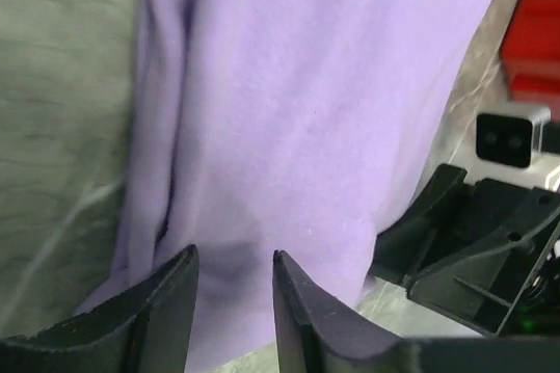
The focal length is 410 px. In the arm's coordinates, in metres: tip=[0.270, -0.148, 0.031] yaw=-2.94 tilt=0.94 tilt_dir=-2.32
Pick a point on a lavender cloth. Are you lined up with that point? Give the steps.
Lavender cloth: pixel (296, 76)
Where the gripper would land if lowered vertically: (206, 246)
Offset right in the picture ~ 0.034 m
Offset up in the picture ~ 0.061 m
Picture right, in the arm's axes = (cos(yaw), sin(yaw)) = (cos(-2.94), sin(-2.94)) = (-0.980, -0.200)
Picture up, in the arm's axes = (-sin(yaw), cos(yaw)) = (0.200, -0.980)
Move = offset right * picture right + offset up * picture up = 0.034 * (-0.980, -0.200) + 0.061 * (0.200, -0.980) = (-0.021, -0.067) m
Goal = tip + move = (0.270, -0.148) + (-0.021, -0.067) = (0.249, -0.215) m
Length of the move = sqrt((-0.021)**2 + (-0.067)**2) = 0.070 m
Lined up (within 0.02 m)? 0.070 >= 0.02, so no
